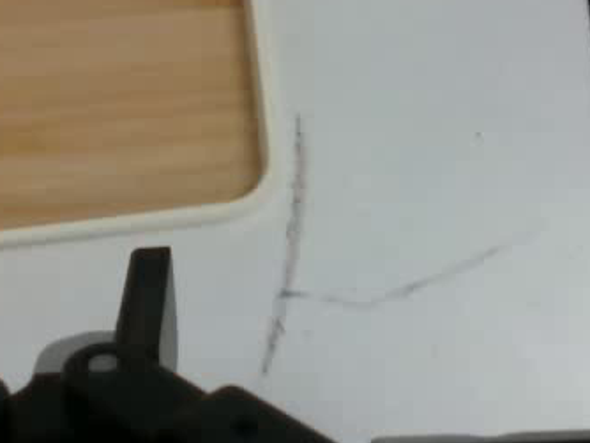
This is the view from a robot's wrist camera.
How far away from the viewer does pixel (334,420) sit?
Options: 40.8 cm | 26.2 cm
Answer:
40.8 cm
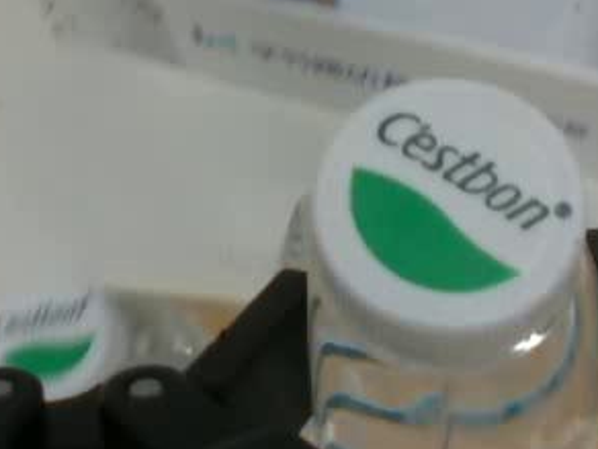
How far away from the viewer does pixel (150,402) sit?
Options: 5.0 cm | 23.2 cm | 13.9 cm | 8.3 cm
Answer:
13.9 cm
